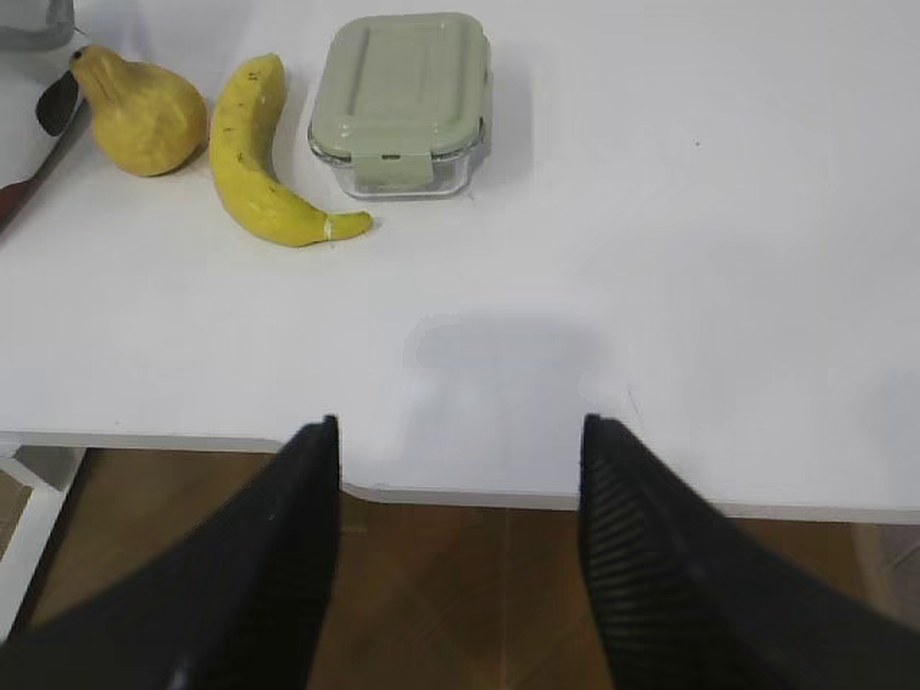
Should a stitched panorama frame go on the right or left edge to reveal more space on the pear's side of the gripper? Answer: Left
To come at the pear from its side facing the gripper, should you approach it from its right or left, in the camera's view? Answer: Right
